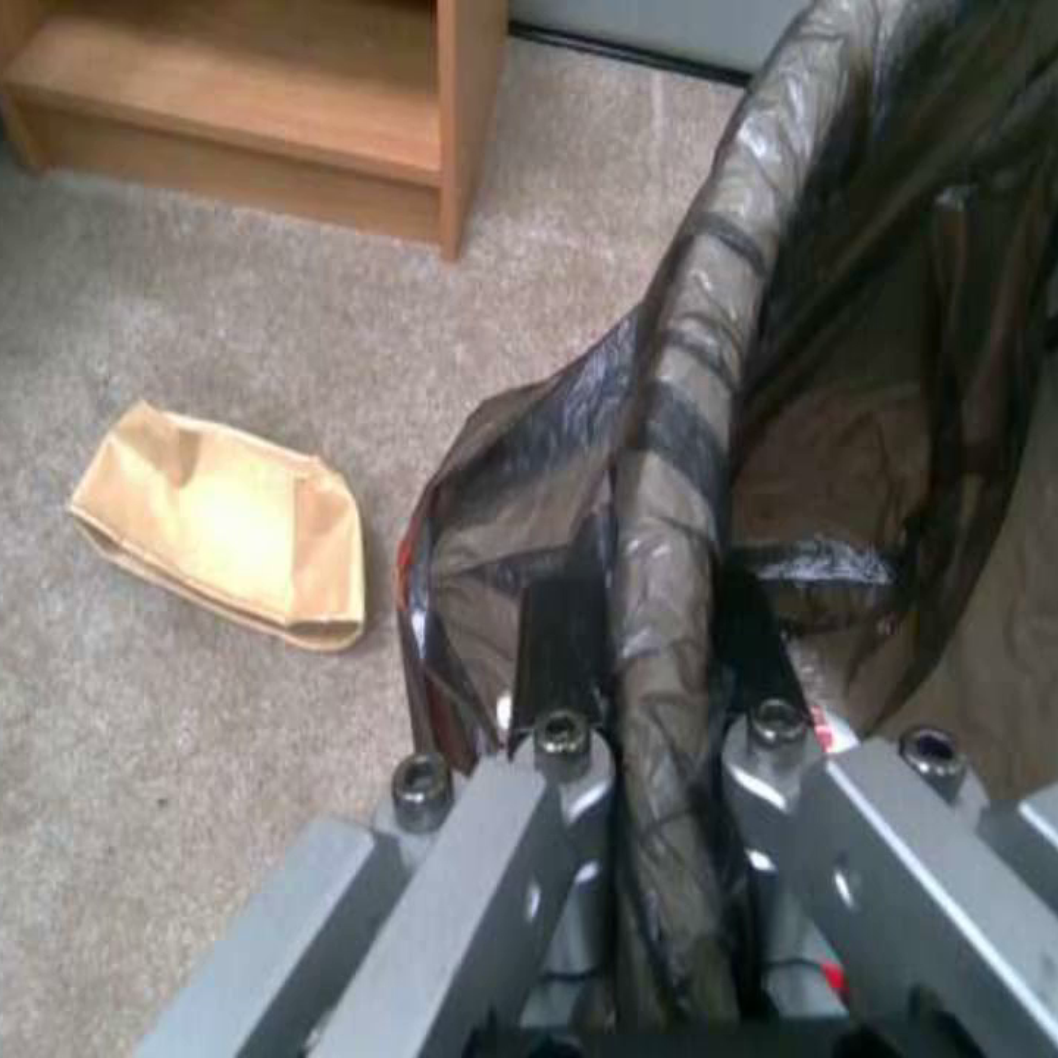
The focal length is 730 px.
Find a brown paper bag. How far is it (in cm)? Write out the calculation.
Location: (222, 525)
Opposite edges: (93, 457), (365, 577)
Size in pixels = sqrt((365 - 93)^2 + (577 - 457)^2) = 297 px
Actual size: about 18.4 cm
Depth = focal length * actual size / size in pixels = 730 * 18.4 / 297 = 45.2 cm
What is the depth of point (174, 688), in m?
0.47
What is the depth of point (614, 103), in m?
0.82
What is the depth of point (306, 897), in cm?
8.0
